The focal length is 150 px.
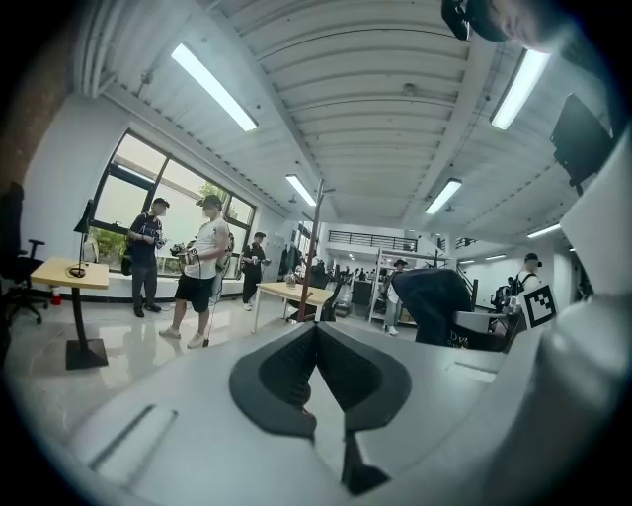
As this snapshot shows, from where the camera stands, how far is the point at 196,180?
2.408m

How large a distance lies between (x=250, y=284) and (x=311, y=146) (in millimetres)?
2761

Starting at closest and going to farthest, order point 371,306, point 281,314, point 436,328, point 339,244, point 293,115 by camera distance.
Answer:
1. point 436,328
2. point 293,115
3. point 281,314
4. point 371,306
5. point 339,244

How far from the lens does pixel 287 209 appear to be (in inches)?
191.96

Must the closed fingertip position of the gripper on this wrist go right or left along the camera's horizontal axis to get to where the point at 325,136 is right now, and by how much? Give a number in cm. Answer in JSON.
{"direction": "right", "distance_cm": 13.7}

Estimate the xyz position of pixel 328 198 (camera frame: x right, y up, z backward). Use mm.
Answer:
(313, 1227, -3318)

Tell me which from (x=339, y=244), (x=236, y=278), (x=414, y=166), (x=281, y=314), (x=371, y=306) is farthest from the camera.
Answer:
(x=339, y=244)

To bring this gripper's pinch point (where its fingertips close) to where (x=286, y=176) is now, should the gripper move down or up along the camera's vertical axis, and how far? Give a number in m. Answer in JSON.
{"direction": "up", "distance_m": 1.297}

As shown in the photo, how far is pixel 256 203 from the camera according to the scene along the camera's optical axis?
399.5 cm

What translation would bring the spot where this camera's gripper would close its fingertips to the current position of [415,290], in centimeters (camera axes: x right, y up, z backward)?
(17.0, -1.6, -12.0)

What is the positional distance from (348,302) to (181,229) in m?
4.342

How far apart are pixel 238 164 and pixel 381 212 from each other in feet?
12.077

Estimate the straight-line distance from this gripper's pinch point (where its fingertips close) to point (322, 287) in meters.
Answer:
2.722

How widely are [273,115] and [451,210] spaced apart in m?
3.225

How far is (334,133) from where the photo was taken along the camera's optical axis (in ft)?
5.464

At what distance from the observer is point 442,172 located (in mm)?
1573

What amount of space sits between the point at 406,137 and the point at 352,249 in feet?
13.421

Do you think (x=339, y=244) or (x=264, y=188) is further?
(x=339, y=244)

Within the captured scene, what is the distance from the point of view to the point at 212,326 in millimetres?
1825

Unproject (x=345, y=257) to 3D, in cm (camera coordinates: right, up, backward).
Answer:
(114.8, -23.8, -555.3)

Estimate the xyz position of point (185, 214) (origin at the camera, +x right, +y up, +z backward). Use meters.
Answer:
(-2.592, 0.725, -2.381)

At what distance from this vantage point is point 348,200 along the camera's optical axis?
350.5 cm

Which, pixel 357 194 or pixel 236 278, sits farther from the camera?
pixel 236 278

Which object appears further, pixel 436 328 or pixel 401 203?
pixel 401 203

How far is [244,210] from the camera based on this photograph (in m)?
3.858

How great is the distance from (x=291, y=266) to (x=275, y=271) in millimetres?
785

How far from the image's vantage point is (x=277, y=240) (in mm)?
4306
